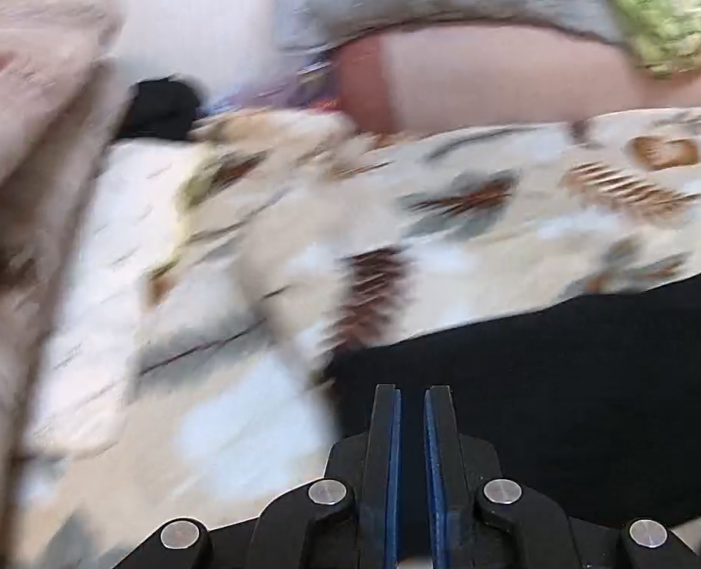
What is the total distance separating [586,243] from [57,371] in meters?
0.42

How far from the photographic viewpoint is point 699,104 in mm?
662

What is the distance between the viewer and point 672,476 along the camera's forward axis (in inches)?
7.17

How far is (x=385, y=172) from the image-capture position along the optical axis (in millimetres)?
557

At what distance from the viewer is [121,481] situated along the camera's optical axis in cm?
22.5

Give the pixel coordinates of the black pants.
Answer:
(645, 379)

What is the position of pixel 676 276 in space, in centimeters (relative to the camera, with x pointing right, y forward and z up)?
(25.2, 30.3, 0.7)

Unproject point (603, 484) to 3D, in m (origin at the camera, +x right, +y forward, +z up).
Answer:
(0.119, 0.188, -0.097)

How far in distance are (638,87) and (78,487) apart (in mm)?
920

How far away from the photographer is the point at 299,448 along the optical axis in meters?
0.23

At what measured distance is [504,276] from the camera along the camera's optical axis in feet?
1.10

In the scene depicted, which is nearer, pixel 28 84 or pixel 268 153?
pixel 28 84

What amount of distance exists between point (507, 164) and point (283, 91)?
398 mm

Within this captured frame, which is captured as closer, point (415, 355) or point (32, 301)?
point (415, 355)

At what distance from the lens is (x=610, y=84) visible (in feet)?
2.19

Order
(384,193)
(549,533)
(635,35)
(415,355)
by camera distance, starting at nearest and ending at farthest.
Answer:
(549,533), (415,355), (384,193), (635,35)

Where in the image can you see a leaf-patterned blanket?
(491, 218)

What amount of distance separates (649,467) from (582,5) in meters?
0.74

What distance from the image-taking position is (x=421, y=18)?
26.10 inches
